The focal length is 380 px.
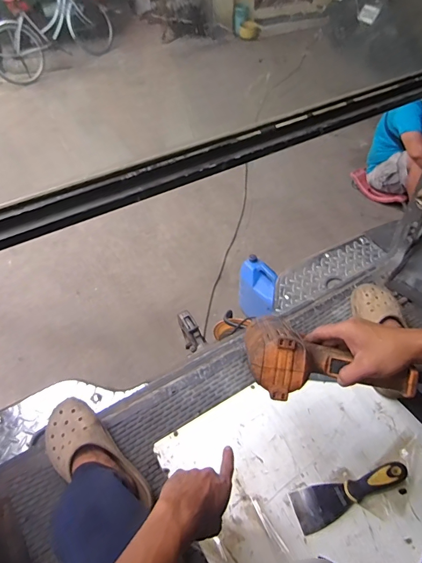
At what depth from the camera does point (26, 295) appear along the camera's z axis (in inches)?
87.81

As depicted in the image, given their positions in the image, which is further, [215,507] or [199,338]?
[199,338]

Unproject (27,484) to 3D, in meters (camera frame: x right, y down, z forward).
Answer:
(-0.323, 0.357, 0.660)

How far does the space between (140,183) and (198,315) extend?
1.654 m

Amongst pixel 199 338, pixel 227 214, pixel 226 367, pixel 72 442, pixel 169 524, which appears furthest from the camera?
pixel 227 214

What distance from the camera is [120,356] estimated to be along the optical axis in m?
1.894

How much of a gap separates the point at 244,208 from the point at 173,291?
92.4 centimetres

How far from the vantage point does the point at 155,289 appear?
2.185 meters

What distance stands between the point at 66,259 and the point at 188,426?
202.5cm

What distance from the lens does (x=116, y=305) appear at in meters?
2.110

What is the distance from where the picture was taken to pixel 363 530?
0.617 metres

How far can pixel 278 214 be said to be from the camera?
2581 mm

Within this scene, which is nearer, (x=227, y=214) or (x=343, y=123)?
(x=343, y=123)

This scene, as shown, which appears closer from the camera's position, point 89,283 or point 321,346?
point 321,346

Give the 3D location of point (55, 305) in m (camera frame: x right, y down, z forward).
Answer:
(-0.892, 0.140, 2.145)

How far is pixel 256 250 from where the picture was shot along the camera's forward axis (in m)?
2.361

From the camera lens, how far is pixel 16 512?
2.072 feet

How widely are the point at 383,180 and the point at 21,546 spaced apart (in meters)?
2.771

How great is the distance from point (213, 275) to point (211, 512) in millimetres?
1855

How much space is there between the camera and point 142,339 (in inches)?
76.34

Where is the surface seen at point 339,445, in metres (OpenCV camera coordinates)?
(0.242, 0.307, 0.705)

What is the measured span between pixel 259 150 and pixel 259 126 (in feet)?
0.106

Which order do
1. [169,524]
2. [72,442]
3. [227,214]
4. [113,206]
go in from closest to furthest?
1. [169,524]
2. [113,206]
3. [72,442]
4. [227,214]
